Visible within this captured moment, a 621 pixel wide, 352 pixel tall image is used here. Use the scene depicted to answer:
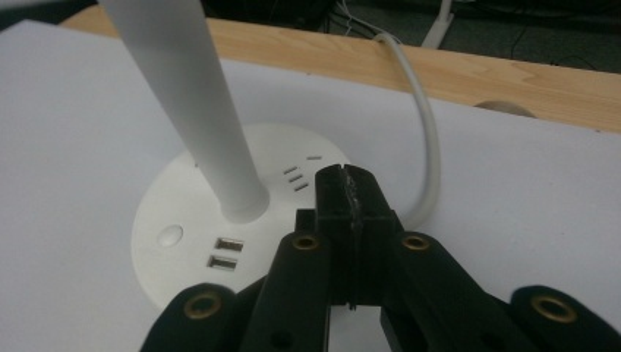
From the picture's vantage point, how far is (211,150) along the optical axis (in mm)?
116

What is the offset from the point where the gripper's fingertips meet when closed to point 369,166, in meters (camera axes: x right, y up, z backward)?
(0.029, 0.012, -0.089)

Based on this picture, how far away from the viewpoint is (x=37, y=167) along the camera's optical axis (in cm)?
23.1

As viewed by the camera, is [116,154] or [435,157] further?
[116,154]

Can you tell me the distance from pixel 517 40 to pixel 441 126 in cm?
166.0

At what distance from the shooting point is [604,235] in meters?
0.159

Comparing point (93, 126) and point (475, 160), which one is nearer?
point (475, 160)

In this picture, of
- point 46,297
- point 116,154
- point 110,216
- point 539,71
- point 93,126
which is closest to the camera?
point 46,297

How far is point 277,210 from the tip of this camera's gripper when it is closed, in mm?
47

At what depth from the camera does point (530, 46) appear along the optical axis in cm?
144.8

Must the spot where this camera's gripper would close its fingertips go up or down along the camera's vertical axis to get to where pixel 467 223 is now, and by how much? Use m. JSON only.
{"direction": "down", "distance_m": 0.019}

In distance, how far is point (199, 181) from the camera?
0.553 feet

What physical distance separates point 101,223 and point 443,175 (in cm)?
21.1

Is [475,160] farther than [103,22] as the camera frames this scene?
No

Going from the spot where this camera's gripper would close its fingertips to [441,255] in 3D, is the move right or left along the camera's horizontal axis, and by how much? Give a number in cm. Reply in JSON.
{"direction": "right", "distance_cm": 1.7}

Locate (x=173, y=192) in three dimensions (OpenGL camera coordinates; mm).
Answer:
(-71, -9, -166)

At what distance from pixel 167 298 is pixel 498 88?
0.933 ft

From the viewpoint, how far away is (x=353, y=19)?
5.381ft

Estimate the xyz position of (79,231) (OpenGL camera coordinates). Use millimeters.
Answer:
(-141, -34, -193)

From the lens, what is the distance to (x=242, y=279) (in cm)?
13.3

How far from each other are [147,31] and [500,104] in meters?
0.260

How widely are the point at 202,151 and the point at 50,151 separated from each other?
20.2cm

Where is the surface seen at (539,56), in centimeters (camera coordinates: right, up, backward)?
(101.6, 52.7, -139.6)

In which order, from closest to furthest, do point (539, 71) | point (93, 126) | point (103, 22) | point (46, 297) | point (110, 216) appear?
point (46, 297)
point (110, 216)
point (93, 126)
point (539, 71)
point (103, 22)

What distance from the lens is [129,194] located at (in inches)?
8.16

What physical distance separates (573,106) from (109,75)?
0.401 meters

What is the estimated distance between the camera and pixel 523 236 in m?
0.163
